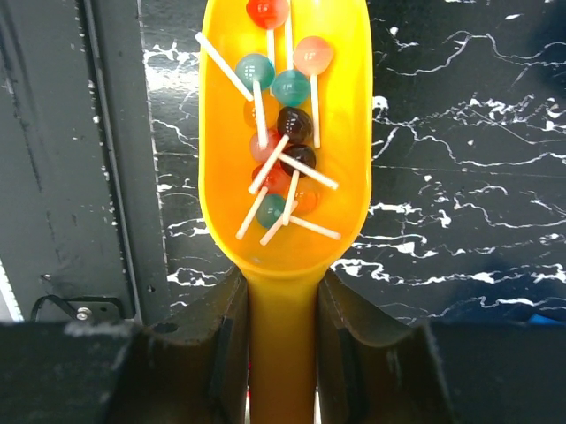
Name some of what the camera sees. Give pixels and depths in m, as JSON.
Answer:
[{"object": "yellow scoop", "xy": [281, 305], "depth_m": 0.111}]

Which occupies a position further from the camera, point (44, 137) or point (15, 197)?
point (15, 197)

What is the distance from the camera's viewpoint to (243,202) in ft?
0.42

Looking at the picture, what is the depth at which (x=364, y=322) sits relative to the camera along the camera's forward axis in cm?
7.7

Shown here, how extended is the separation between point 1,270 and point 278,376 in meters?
0.37

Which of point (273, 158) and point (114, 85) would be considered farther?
point (114, 85)

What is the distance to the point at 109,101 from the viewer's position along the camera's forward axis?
28.8 cm

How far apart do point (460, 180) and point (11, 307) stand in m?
0.49

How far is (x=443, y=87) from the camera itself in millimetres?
296

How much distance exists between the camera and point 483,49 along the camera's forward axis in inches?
11.17

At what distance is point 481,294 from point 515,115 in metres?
0.21

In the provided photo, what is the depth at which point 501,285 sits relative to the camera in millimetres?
406

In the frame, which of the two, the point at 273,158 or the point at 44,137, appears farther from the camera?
the point at 44,137

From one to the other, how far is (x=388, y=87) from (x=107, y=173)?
260 millimetres

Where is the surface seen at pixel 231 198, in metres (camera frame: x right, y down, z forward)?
(-0.020, -0.006, 0.124)

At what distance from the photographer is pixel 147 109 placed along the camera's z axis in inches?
11.52

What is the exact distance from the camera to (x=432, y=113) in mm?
306

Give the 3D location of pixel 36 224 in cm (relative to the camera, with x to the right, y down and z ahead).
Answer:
(-23.9, 0.9, 32.8)
